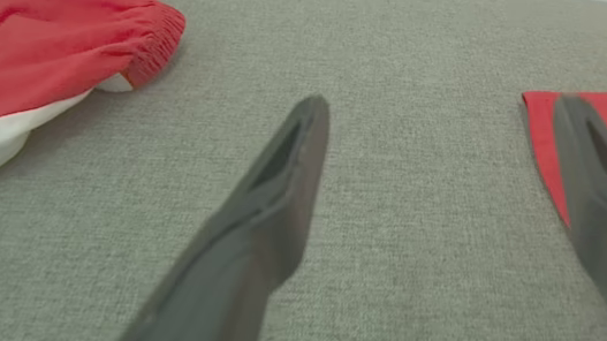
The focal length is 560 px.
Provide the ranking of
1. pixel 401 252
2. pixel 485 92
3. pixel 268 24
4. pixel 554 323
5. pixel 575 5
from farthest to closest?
1. pixel 575 5
2. pixel 268 24
3. pixel 485 92
4. pixel 401 252
5. pixel 554 323

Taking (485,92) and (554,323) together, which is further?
(485,92)

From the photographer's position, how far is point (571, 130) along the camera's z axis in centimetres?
8.9

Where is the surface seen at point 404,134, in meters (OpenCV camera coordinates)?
(0.049, -0.017, 0.266)

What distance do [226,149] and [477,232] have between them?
0.115m

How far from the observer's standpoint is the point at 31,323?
0.208 metres

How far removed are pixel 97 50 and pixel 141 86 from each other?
0.040m

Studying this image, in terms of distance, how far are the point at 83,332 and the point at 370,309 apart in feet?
0.305

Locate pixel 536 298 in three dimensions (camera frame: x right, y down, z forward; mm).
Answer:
(87, 49, 203)

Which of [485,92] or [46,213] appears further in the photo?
[485,92]

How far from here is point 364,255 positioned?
219 millimetres

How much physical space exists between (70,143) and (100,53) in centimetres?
4.0

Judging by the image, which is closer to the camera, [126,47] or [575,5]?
[126,47]

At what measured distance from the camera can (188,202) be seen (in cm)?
23.9

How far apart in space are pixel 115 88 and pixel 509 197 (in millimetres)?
190

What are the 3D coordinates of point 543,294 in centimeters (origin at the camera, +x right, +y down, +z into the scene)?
(9.0, 4.8, 20.4)

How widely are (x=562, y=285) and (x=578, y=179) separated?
5.57 inches

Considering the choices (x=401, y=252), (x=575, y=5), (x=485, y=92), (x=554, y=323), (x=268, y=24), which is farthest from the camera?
(x=575, y=5)

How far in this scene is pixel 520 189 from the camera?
0.781ft

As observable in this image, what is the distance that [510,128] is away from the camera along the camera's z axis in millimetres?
268

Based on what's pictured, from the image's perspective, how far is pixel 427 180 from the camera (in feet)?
0.798

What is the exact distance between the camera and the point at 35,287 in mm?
217

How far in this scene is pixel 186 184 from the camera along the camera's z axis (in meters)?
0.245
